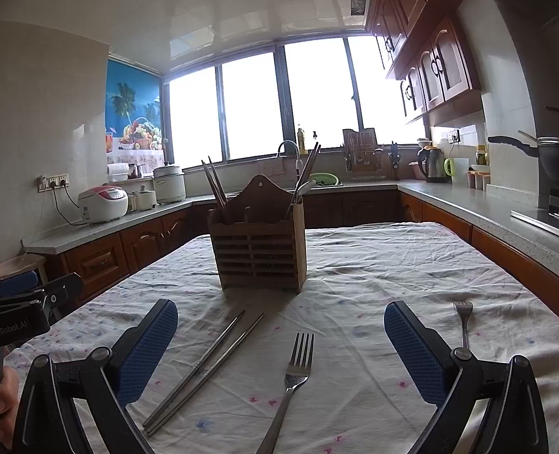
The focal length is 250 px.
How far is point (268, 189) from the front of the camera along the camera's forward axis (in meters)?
0.427

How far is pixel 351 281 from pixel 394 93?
2.173m

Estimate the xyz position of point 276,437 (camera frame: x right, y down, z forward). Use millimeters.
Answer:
(-2, 162, 140)

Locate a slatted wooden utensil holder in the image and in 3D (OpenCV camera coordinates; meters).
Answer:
(259, 253), at (-0.031, 0.041, 0.387)

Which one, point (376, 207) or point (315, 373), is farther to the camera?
point (376, 207)

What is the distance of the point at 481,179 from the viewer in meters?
0.886

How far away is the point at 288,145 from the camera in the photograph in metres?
2.203

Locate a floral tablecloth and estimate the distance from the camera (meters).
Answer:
(395, 267), 0.418 meters

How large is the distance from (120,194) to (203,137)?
1.386 meters

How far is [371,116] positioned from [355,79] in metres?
0.390

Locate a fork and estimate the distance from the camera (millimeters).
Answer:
[288, 391], 191 millimeters

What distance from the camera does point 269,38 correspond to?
1.970 m

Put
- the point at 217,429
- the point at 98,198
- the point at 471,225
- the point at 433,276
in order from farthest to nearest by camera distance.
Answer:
the point at 98,198
the point at 471,225
the point at 433,276
the point at 217,429

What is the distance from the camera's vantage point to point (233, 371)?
223 millimetres

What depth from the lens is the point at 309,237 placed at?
2.187ft

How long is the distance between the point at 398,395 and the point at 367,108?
2334 millimetres

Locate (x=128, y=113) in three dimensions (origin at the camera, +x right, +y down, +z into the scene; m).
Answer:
(-1.420, -1.076, 1.856)

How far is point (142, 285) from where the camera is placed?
456mm

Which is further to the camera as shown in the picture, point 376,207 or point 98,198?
point 376,207

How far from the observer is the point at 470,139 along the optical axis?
3.893 ft
